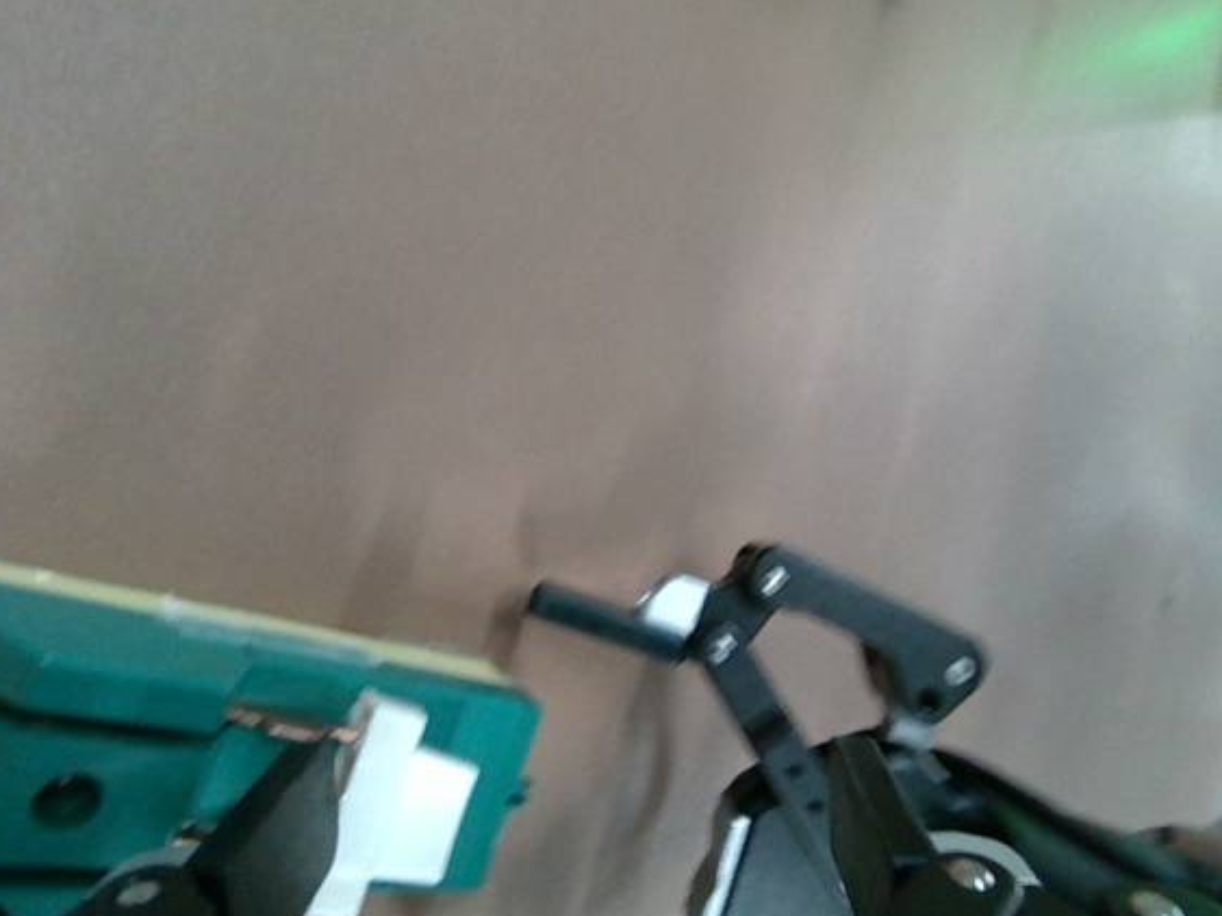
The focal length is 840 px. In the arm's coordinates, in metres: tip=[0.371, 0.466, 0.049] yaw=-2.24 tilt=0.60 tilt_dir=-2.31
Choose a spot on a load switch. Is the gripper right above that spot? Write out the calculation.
Load switch: at (70, 749)
Going straight down, the gripper lands at: (524, 706)
Offset right in the picture ≈ -0.081 m
Offset up in the picture ≈ 0.024 m, after correcting for the viewing angle (in raw pixels, the point is below the landing spot)
Picture right, in the arm's axes = (cos(yaw), sin(yaw)) = (cos(-2.24), sin(-2.24)) = (-0.620, -0.784)
Picture up, in the arm's axes = (-sin(yaw), cos(yaw)) = (0.784, -0.620)
Move = offset right * picture right + offset up * picture up = -0.081 * (-0.620, -0.784) + 0.024 * (0.784, -0.620) = (0.069, 0.049) m
Target = tip + move = (0.371, 0.466) + (0.069, 0.049) = (0.440, 0.515) m
Length of the move = sqrt(0.069^2 + 0.049^2) = 0.085 m
Lined up (within 0.02 m)? 0.085 >= 0.02, so no
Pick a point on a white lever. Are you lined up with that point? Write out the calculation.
White lever: at (406, 815)
Going straight down, the gripper lands at: (524, 706)
Offset right in the picture ≈ -0.031 m
Offset up in the picture ≈ -0.007 m
Picture right, in the arm's axes = (cos(yaw), sin(yaw)) = (cos(-2.24), sin(-2.24)) = (-0.620, -0.784)
Picture up, in the arm's axes = (-sin(yaw), cos(yaw)) = (0.784, -0.620)
Move = offset right * picture right + offset up * picture up = -0.031 * (-0.620, -0.784) + (-0.007) * (0.784, -0.620) = (0.014, 0.029) m
Target = tip + move = (0.371, 0.466) + (0.014, 0.029) = (0.385, 0.495) m
Length of the move = sqrt(0.014^2 + 0.029^2) = 0.032 m
Lined up (within 0.02 m)? 0.032 >= 0.02, so no
